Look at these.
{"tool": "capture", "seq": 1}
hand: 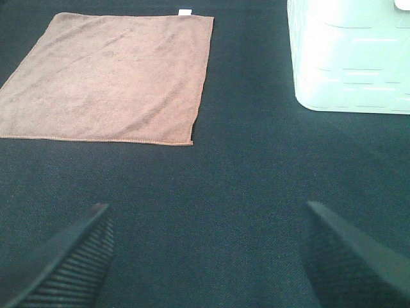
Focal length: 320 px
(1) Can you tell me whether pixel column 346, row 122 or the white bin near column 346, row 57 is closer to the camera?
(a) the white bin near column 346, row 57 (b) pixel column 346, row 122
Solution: a
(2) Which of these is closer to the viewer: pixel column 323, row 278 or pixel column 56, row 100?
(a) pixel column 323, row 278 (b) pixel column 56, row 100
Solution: a
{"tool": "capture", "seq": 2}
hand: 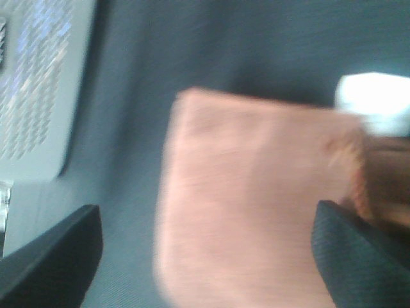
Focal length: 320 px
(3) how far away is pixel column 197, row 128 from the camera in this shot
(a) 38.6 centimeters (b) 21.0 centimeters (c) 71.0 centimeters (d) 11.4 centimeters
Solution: b
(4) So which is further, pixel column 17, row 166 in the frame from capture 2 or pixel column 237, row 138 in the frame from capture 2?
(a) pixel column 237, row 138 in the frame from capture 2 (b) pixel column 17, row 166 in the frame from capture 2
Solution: b
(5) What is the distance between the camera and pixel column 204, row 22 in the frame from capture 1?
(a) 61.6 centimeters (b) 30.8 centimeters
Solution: a
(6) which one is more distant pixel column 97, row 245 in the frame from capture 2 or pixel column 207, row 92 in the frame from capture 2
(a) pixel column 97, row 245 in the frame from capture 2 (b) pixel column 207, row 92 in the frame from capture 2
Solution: b
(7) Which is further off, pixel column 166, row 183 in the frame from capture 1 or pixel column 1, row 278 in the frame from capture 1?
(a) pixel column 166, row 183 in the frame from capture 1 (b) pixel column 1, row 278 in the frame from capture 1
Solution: a
